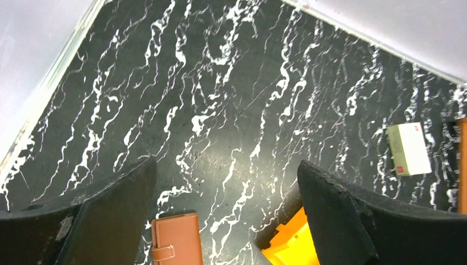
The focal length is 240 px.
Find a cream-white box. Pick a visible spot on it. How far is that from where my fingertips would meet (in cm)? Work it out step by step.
Where the fingertips would meet: at (225, 163), depth ≈ 14.9 cm
Cream-white box: at (409, 148), depth ≈ 50.5 cm
Forward = object depth − fingertip depth = 50.5 − 14.9 = 35.6 cm
Right of the fingertips ≈ 39.0 cm
Down from the fingertips ≈ 1.2 cm
Total distance = √(forward² + right² + down²) = √(35.6² + 39.0² + 1.2²) = 52.8 cm
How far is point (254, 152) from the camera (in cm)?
47.1
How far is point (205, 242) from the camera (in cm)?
42.5
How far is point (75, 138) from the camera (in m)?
0.41
